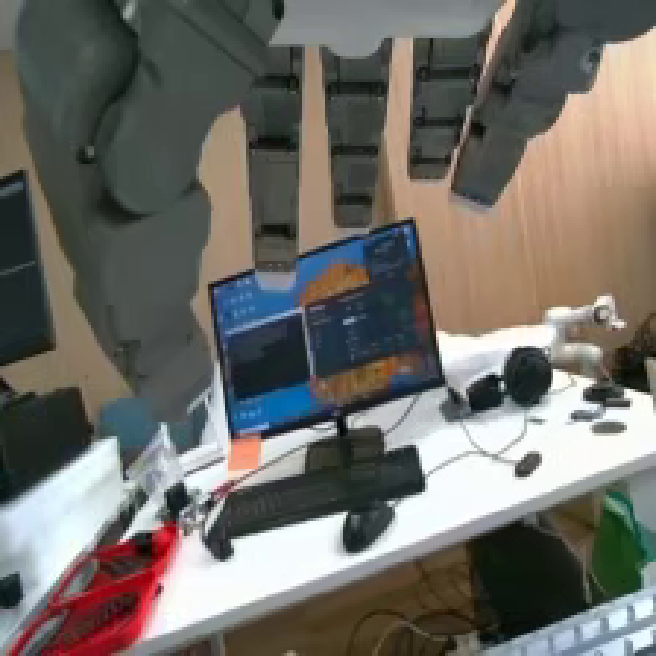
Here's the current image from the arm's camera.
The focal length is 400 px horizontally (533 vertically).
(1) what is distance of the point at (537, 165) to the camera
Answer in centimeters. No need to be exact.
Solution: It's roughly 268 cm from the lens.
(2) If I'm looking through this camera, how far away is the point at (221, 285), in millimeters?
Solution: Depth: 1031 mm.
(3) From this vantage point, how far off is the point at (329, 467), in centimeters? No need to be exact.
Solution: About 93 cm from the camera.
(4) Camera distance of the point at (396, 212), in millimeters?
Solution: It's about 2527 mm away.
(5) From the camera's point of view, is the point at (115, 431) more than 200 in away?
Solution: nope
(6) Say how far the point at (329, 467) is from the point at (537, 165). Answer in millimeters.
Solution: My estimate is 2465 mm.
